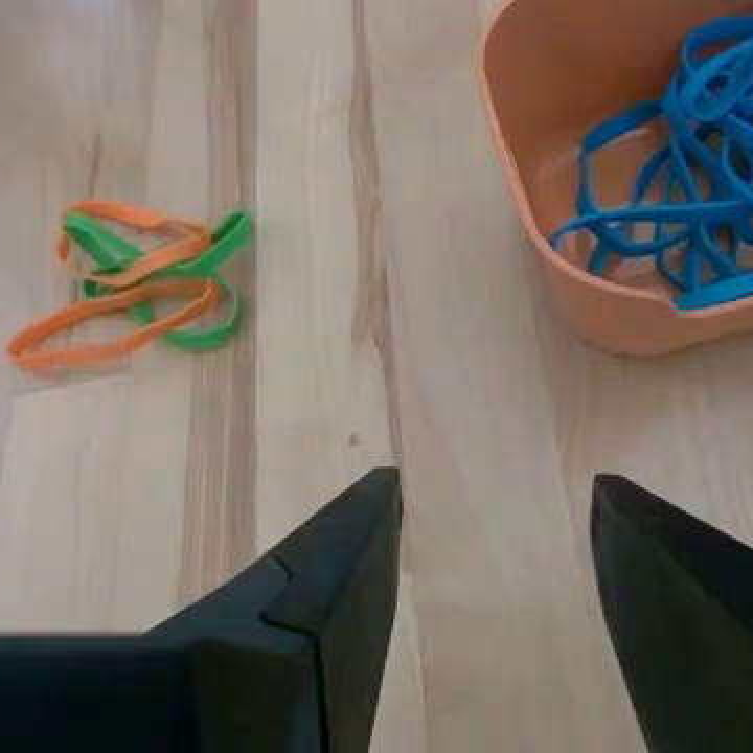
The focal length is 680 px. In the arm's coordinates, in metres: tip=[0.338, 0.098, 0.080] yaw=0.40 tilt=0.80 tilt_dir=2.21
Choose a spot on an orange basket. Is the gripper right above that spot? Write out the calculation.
Orange basket: at (603, 295)
Where the gripper would land: (552, 567)
Offset right in the picture ≈ 0.019 m
Offset up in the picture ≈ 0.053 m
Picture right, in the arm's axes = (cos(yaw), sin(yaw)) = (cos(0.40), sin(0.40)) = (0.921, 0.389)
Picture up, in the arm's axes = (-sin(yaw), cos(yaw)) = (-0.389, 0.921)
Move = offset right × picture right + offset up × picture up = 0.019 × (0.921, 0.389) + 0.053 × (-0.389, 0.921) = (-0.003, 0.056) m
New position = tip + move = (0.338, 0.098) + (-0.003, 0.056) = (0.335, 0.154) m
Distance to move = √((-0.003)² + 0.056²) = 0.056 m
Lined up (within 0.02 m)? 0.056 ≥ 0.02, so no
